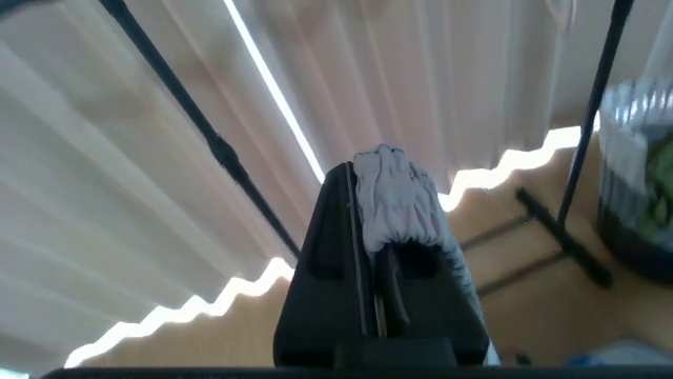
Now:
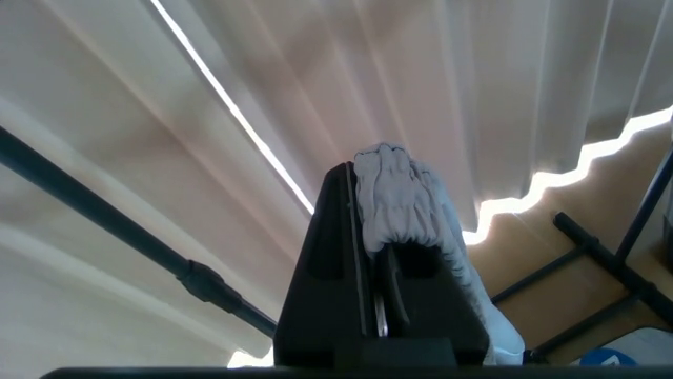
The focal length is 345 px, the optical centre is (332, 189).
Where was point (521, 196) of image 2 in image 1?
[490, 168]
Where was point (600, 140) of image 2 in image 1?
[564, 126]
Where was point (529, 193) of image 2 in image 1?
[498, 166]
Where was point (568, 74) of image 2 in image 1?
[529, 61]
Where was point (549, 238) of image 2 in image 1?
[508, 207]
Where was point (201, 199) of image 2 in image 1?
[222, 126]
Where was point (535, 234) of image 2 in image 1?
[498, 204]
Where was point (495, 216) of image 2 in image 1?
[468, 189]
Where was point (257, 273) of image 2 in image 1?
hidden
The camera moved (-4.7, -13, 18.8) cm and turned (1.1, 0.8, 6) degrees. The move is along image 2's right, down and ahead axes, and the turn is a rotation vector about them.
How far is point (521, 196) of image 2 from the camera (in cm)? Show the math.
Same point in image 1: (490, 168)
Lens distortion: small
Without the rotation = (490, 168) rotated by (-1.1, -0.8, -6) degrees = (481, 159)
Parallax in x = 481 − 521 = -40 px
Pixels from centre = 481 − 332 = 149 px
Depth = (focal length × move right − pixels from centre × move ahead) / parallax = (345 × (-4.7) − 149 × 18.8) / (-40) = (-1621.5 − 2801.2) / (-40) = -4422.7 / (-40) = 110.6 cm
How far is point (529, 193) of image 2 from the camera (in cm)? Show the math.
Same point in image 1: (498, 166)
Lens distortion: small
Without the rotation = (498, 166) rotated by (-1.1, -0.8, -6) degrees = (489, 156)
Parallax in x = 489 − 529 = -40 px
Pixels from centre = 489 − 332 = 157 px
Depth = (focal length × move right − pixels from centre × move ahead) / parallax = (345 × (-4.7) − 157 × 18.8) / (-40) = (-1621.5 − 2951.6) / (-40) = -4573.1 / (-40) = 114.3 cm
